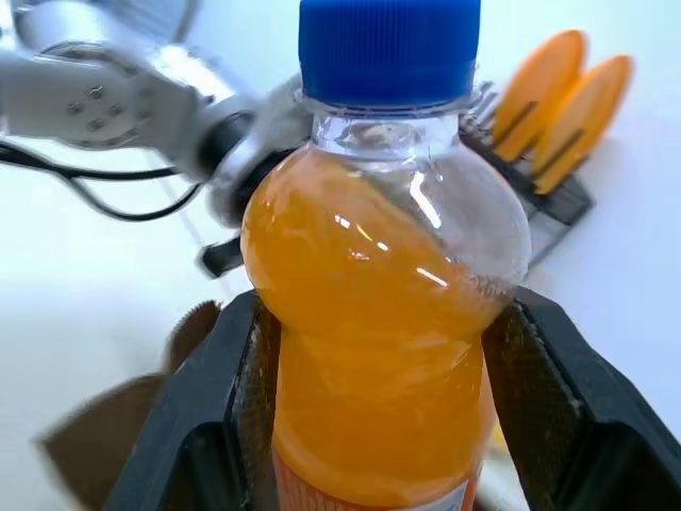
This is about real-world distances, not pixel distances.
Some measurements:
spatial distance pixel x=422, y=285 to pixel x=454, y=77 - 0.034 m
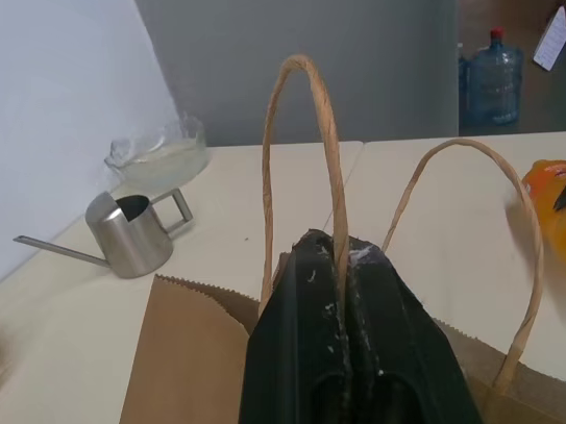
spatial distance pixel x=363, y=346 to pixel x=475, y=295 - 0.309 m
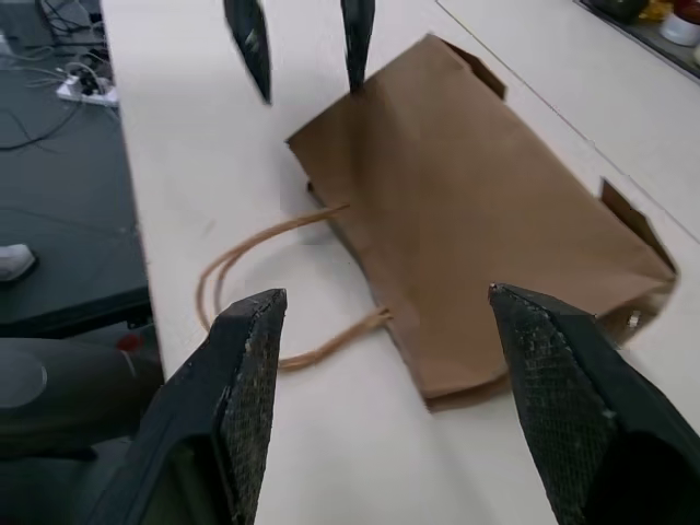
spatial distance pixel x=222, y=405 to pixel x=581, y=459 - 0.053 m
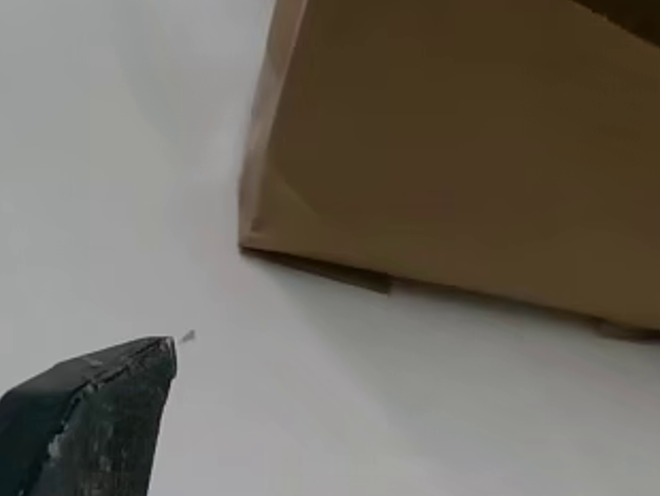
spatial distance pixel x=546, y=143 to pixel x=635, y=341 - 0.126 m
